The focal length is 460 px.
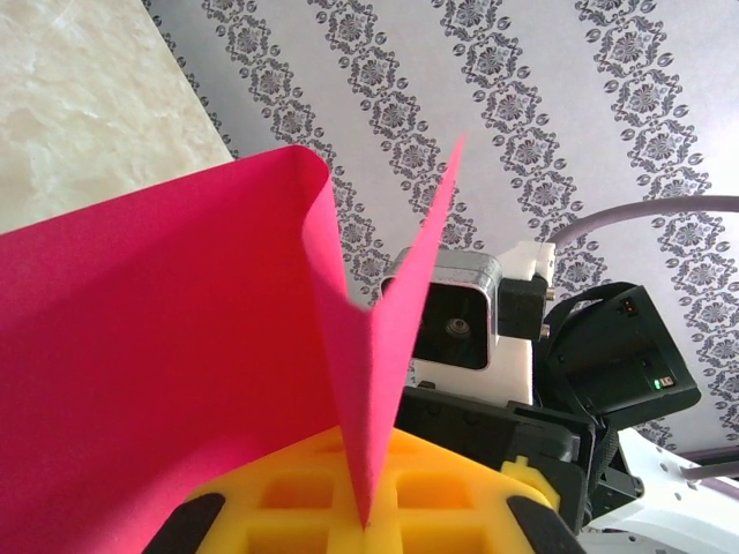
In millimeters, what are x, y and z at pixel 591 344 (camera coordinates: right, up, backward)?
(106, -29, -208)

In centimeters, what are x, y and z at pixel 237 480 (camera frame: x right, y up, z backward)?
(-1.9, -3.0, -6.7)

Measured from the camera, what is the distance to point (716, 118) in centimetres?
52.4

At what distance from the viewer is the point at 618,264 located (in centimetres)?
61.4

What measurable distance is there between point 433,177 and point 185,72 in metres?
0.37

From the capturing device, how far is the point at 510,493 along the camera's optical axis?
2.50 inches

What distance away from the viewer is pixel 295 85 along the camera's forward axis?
0.61m

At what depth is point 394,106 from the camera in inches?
23.27

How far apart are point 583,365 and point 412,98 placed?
1.520ft

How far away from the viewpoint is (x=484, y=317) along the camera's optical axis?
0.484ft

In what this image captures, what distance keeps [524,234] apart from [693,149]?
0.708 feet

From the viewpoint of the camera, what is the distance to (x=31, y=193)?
1.150 ft

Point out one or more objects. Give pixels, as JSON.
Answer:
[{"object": "folded paper", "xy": [174, 381]}]

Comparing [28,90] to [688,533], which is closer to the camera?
[688,533]

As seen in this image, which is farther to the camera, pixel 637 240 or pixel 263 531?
pixel 637 240

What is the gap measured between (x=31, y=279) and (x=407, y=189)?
53.3 centimetres

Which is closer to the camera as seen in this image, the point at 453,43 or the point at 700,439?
the point at 453,43

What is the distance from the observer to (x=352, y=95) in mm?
596
